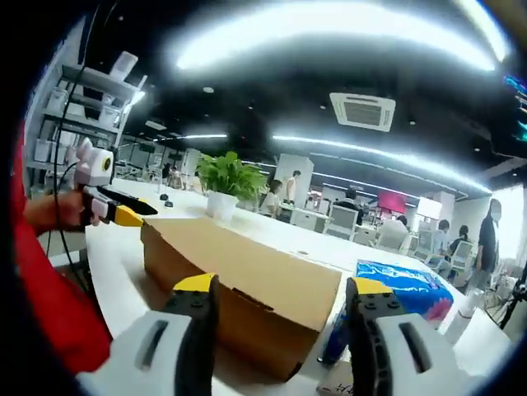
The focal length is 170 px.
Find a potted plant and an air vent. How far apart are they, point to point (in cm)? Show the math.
Potted plant: at (231, 181), depth ≈ 79.5 cm
Air vent: at (366, 111), depth ≈ 214.2 cm
Difference in the image plane ≈ 203.0 cm
Depth difference = 214.2 - 79.5 = 134.7 cm
Total distance = √(difference in the image plane² + depth difference²) = √(203.0² + 134.7²) = 243.6 cm
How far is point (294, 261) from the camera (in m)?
0.245
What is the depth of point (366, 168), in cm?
420.9
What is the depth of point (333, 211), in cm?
262.8
